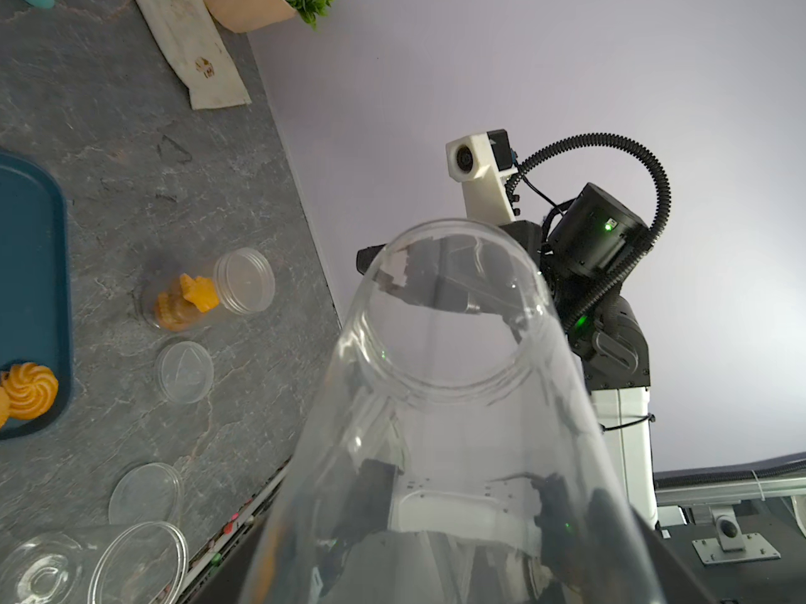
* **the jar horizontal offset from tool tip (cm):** left by 20.0
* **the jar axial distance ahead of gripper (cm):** 29.7
